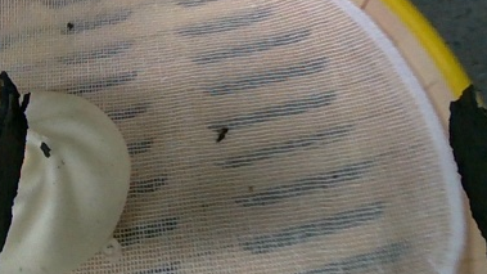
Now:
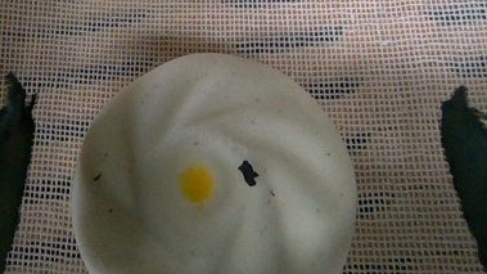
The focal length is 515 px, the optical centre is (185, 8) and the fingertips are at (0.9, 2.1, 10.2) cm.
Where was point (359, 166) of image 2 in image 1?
[144, 159]
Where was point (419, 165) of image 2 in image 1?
[183, 154]
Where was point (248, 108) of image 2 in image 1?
[57, 117]
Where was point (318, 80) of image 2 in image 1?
[120, 106]
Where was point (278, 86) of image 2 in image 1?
[76, 105]
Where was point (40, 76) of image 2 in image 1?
out of view
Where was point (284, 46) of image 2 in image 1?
[99, 87]
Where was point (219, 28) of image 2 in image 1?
[55, 79]
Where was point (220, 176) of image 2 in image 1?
[34, 155]
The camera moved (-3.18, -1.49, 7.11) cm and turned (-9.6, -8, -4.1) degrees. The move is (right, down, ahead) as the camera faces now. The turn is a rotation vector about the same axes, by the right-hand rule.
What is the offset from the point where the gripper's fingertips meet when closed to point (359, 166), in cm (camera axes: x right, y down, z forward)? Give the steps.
In image 1: (144, 159)
Lens distortion: small
With the camera's turn undone = (144, 159) rotated by (9.6, 8, 4.1) degrees = (209, 68)
Disparity in x = 209 - 359 = -150 px
Pixels from centre = 209 - 185 = 24 px
Depth = (focal length × move right - pixels from centre × move ahead) / disparity = (515 × (-3.18) - 24 × 7.11) / (-150) = (-1637.7 - 170.64) / (-150) = -1808.34 / (-150) = 12.1 cm
Right of the camera = (x - centre x) × depth / focal length = (359 - 185) × 12.1 / 515 = 4.1 cm
Down from the camera = (y - centre y) × depth / focal length = (166 - 8) × 12.1 / 515 = 3.7 cm
From the fingertips = (right, down, depth) - fingertips = (4.1, 3.7, 12.1) - (0.9, 2.1, 10.2) = (3.2, 1.6, 1.9) cm
Would closing now pinch that exact spot? no
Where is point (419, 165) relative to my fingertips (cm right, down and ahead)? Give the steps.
In image 1: (183, 154)
Lens distortion: small
With the camera's turn undone = (183, 154) rotated by (9.6, 8, 4.1) degrees = (247, 67)
Disparity in x = 247 - 419 = -172 px
Pixels from centre = 247 - 185 = 62 px
Depth = (focal length × move right - pixels from centre × move ahead) / disparity = (515 × (-3.18) - 62 × 7.11) / (-172) = (-1637.7 - 440.82) / (-172) = -2078.52 / (-172) = 12.1 cm
Right of the camera = (x - centre x) × depth / focal length = (419 - 185) × 12.1 / 515 = 5.5 cm
Down from the camera = (y - centre y) × depth / focal length = (165 - 8) × 12.1 / 515 = 3.7 cm
From the fingertips = (right, down, depth) - fingertips = (5.5, 3.7, 12.1) - (0.9, 2.1, 10.2) = (4.6, 1.6, 1.9) cm
Would closing now pinch that exact spot? no
